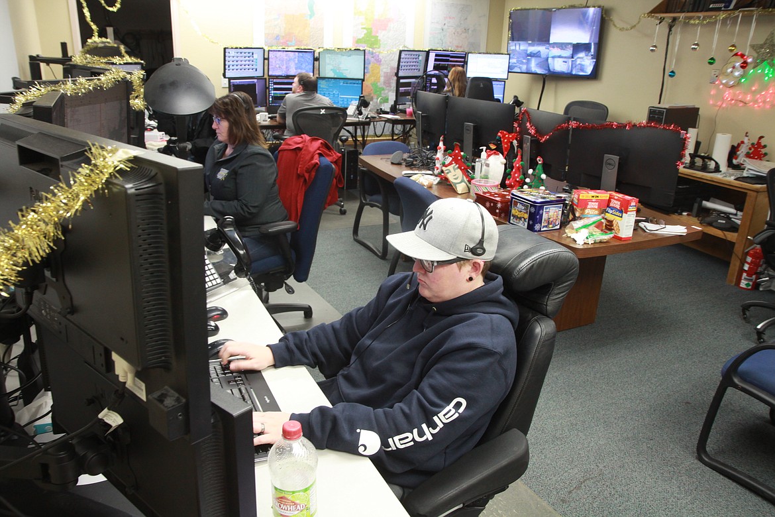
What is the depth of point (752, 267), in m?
3.971
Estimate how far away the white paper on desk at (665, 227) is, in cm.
292.2
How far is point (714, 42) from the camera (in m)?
4.812
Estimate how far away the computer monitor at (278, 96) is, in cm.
616.0
